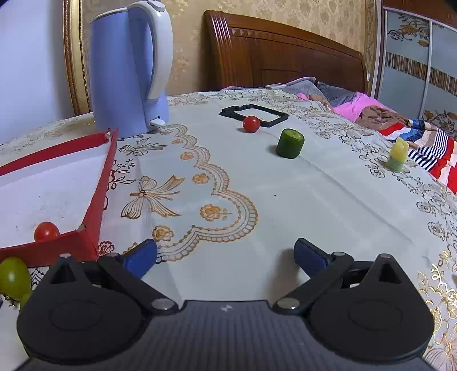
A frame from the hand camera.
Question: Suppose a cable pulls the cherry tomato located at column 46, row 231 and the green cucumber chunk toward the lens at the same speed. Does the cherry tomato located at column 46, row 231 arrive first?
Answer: yes

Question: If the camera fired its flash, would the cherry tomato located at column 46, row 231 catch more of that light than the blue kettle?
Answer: yes

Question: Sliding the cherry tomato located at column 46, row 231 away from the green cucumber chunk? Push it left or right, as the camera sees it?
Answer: left

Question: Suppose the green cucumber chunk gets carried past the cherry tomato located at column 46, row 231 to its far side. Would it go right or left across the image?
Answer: left

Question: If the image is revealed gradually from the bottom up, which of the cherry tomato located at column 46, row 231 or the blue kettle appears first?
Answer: the cherry tomato

